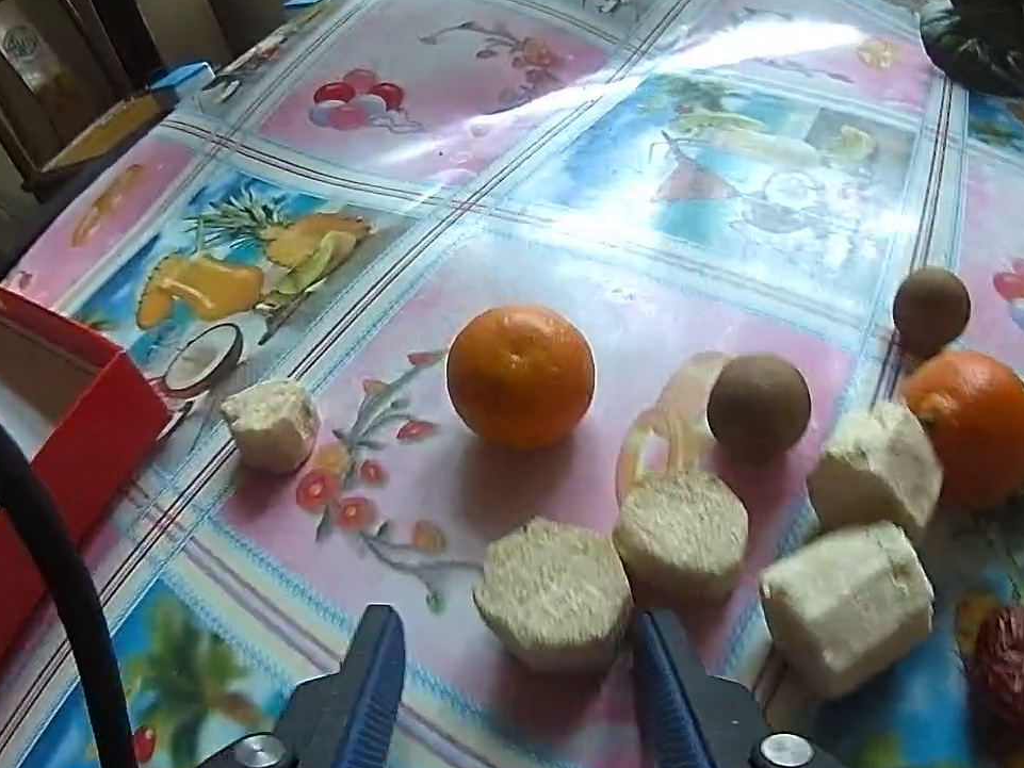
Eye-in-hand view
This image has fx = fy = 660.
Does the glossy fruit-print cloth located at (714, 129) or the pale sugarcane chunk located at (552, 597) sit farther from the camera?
the glossy fruit-print cloth
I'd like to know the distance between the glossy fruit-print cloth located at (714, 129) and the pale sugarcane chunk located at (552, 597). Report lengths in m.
0.205 m
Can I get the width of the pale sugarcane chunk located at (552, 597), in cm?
2.9 cm
